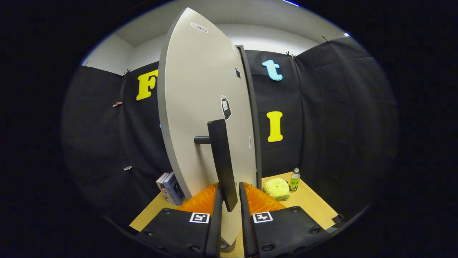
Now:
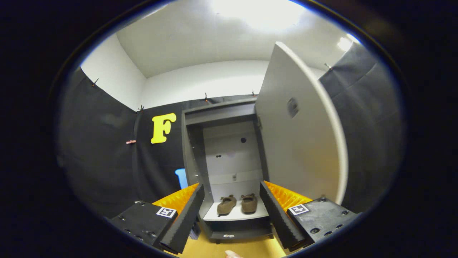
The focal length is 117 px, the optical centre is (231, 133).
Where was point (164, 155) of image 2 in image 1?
[149, 110]
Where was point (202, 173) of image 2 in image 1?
hidden
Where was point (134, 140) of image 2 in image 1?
[120, 102]
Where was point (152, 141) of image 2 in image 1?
[137, 98]
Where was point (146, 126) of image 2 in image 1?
[132, 86]
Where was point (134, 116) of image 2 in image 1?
[121, 80]
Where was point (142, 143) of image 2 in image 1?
[128, 103]
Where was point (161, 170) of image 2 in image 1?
[146, 126]
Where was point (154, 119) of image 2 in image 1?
[139, 77]
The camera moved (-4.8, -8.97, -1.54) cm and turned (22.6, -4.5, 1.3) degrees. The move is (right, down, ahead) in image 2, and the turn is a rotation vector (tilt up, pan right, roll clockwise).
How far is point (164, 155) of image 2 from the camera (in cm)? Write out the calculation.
In image 1: (149, 110)
Lens distortion: too large to triangulate
Estimated depth: about 87.8 cm
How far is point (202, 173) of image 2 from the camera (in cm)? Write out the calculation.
In image 1: hidden, so can't triangulate
Estimated depth: about 59.9 cm
